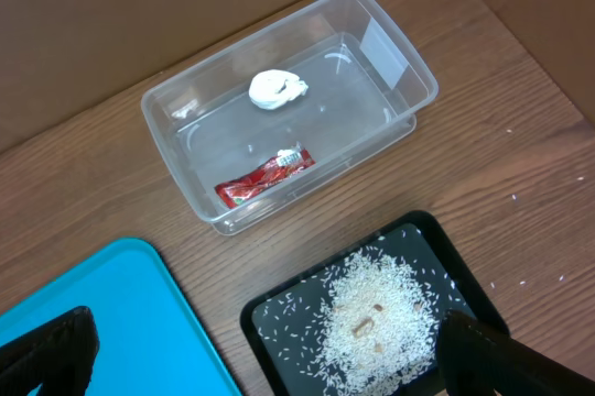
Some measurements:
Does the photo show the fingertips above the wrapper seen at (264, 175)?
No.

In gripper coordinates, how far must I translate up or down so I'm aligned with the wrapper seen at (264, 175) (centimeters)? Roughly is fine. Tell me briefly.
Move 10 cm down.

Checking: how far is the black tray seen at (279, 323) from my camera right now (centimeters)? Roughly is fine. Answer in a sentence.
From the lens, the black tray seen at (279, 323) is about 46 cm away.

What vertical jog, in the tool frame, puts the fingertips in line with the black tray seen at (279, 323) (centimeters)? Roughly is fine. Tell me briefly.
Go 27 cm down.

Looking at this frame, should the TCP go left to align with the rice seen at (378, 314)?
no

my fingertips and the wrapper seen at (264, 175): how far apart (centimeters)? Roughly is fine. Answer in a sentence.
Measured from the fingertips, the wrapper seen at (264, 175) is 40 cm away.

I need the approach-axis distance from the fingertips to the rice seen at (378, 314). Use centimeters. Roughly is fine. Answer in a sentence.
The axial distance from the jaws to the rice seen at (378, 314) is 28 cm.

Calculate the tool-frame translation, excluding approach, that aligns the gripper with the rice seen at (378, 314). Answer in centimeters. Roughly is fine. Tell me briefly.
You'd move 14 cm right and 25 cm down.

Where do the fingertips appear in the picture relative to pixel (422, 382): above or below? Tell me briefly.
The fingertips appear above pixel (422, 382) in the picture.

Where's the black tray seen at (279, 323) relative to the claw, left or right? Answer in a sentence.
To bring the tool in line with the black tray seen at (279, 323), nudge it right.

